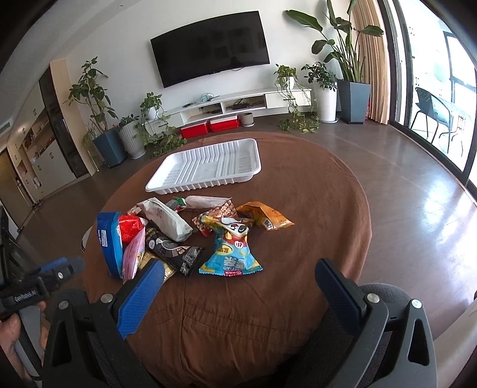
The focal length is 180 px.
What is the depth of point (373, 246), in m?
0.733
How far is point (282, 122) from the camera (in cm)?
203.2
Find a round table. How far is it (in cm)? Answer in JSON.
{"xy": [313, 209], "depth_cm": 26.9}
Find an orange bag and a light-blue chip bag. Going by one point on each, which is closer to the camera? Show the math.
Orange bag: pixel (265, 219), depth ≈ 23.2 cm
Light-blue chip bag: pixel (231, 254), depth ≈ 20.5 cm
Depths: 20.5 < 23.2
Closer: light-blue chip bag
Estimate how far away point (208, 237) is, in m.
0.268
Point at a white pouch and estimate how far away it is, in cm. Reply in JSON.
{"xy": [168, 219], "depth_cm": 26.4}
